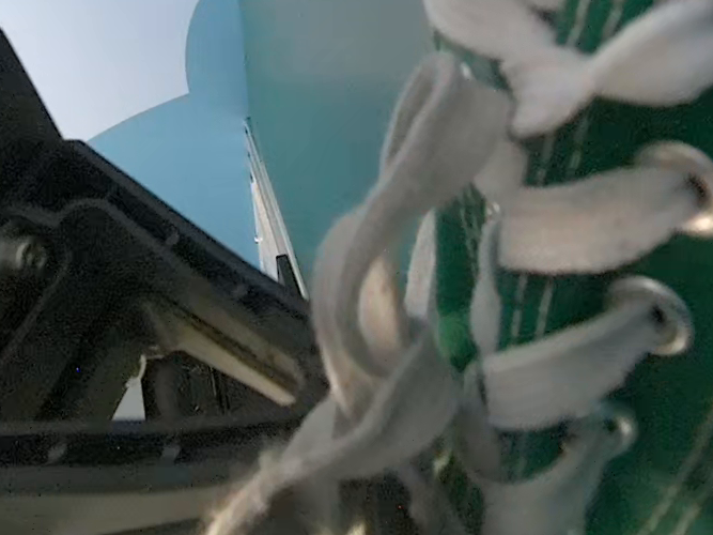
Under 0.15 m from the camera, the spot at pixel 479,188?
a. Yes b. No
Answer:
a. Yes
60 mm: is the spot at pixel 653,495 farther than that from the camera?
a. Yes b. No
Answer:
a. Yes
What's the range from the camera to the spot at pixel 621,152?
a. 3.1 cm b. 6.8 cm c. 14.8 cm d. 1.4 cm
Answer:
b. 6.8 cm
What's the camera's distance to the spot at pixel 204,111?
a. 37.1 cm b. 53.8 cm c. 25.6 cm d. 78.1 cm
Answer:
d. 78.1 cm
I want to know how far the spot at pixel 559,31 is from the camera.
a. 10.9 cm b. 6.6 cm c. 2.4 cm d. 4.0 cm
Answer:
b. 6.6 cm
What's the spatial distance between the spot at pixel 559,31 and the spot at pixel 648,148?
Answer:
1.3 cm
